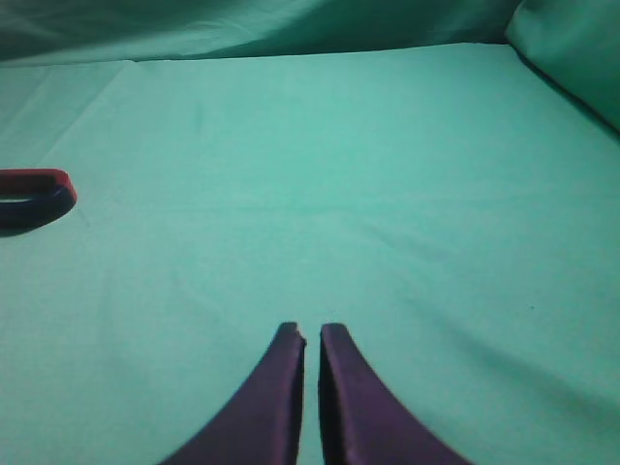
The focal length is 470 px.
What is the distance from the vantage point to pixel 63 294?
0.324 m

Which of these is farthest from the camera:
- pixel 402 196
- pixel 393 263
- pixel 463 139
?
pixel 463 139

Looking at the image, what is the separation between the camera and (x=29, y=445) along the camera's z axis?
0.242 m

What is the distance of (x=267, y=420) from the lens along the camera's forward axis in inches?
2.91

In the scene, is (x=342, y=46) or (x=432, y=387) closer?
(x=432, y=387)

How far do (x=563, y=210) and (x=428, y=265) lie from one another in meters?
0.128

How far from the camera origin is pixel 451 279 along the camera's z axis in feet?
1.049

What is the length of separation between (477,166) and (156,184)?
28.9 cm

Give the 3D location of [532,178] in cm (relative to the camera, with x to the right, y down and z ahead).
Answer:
(18.8, -3.1, 40.8)

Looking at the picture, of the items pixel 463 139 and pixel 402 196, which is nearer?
pixel 402 196

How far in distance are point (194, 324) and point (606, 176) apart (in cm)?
35.5

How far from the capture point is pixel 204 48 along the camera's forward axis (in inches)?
27.44

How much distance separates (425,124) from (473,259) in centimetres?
20.3

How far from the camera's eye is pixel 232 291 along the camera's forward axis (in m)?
0.320

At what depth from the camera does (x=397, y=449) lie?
6.6 cm

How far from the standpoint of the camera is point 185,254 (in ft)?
1.153

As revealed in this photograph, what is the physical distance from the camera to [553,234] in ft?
1.152

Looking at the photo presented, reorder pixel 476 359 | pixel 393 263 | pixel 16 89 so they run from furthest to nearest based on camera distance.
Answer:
pixel 16 89 → pixel 393 263 → pixel 476 359

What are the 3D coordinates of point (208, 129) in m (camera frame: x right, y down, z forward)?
(-0.111, -0.092, 0.513)

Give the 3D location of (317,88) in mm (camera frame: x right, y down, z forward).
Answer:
(6, -155, 583)

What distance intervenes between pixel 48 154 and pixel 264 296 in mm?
315

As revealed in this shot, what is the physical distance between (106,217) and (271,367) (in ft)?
1.125

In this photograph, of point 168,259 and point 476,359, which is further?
point 168,259
